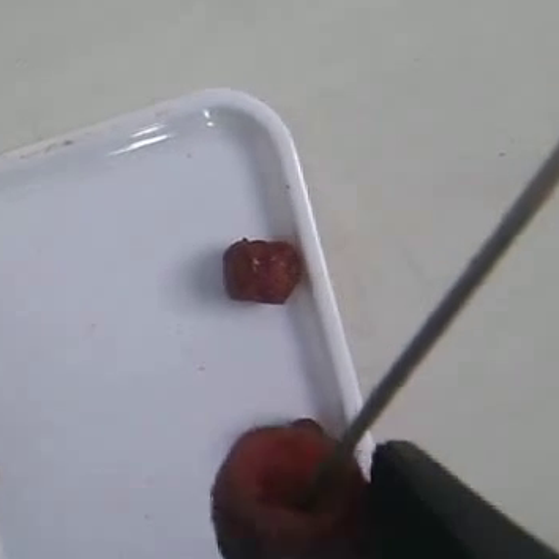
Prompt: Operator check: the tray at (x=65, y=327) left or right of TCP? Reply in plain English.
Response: To grasp the tray, the jaws have to slide left.

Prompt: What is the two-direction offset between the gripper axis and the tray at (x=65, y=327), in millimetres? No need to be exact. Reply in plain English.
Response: The sideways and vertical offset from the gripper's axis to the tray at (x=65, y=327) is 44 millimeters left and 61 millimeters down.

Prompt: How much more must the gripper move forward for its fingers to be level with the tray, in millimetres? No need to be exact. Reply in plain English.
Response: The fingertips would come level with the tray after a forward move of 199 millimeters.

